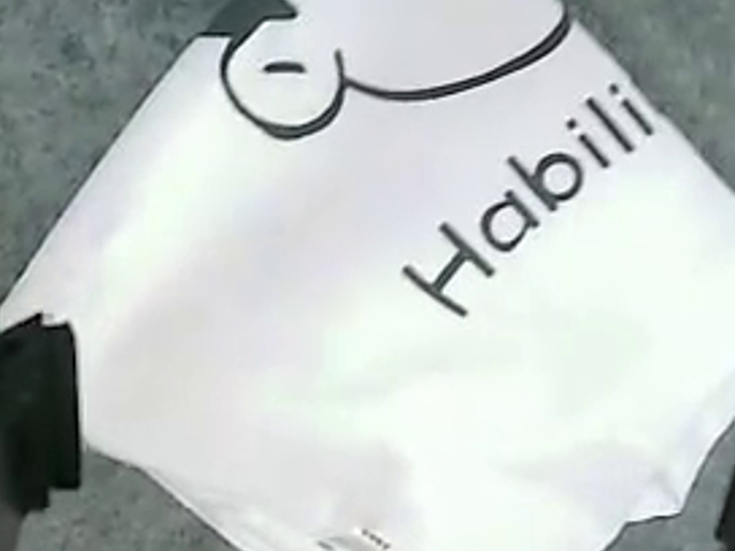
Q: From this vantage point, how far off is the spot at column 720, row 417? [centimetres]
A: 33.8 cm.
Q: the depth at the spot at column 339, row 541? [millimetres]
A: 293 mm.
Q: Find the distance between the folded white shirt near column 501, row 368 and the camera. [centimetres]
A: 30.4 cm.
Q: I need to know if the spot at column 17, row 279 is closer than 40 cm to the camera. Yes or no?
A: Yes.
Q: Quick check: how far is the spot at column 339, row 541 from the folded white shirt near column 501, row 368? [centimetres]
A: 5.6 cm.
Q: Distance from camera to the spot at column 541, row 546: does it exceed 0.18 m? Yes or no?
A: Yes.
